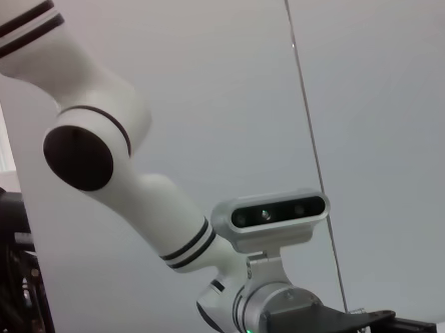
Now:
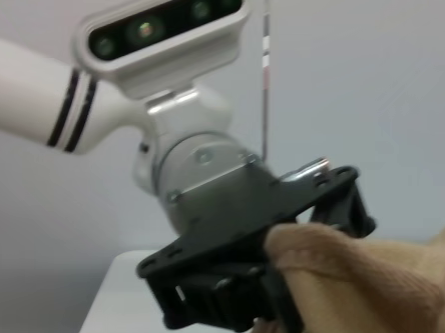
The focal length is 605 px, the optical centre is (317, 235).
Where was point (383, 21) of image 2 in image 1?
[407, 131]
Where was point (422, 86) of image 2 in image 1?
out of view
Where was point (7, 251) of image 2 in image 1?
out of view
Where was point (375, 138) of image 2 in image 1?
[425, 225]
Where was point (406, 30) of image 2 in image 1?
[427, 134]
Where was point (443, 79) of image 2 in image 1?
out of view
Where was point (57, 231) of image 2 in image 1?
out of view
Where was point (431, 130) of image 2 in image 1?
out of view
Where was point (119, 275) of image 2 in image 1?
out of view
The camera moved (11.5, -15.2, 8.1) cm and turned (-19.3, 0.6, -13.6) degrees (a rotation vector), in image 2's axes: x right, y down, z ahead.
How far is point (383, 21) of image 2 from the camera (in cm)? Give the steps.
In image 1: (407, 131)
Lens distortion: small
Corrected for the turn = (407, 131) rotated by (19.3, -0.6, 13.6) degrees = (461, -70)
Shift in y = -70 − 21 = -91 px
Pixels from centre = -70 − 235 = -305 px
Depth = (focal length × move down − pixels from centre × move ahead) / shift = (605 × (-15.2) − (-305) × 8.1) / (-91) = (-9196 − (-2470.5)) / (-91) = -6725.5 / (-91) = 73.9 cm
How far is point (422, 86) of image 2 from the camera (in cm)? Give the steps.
In image 1: out of view, so can't triangulate
Estimated depth ≈ 76.5 cm
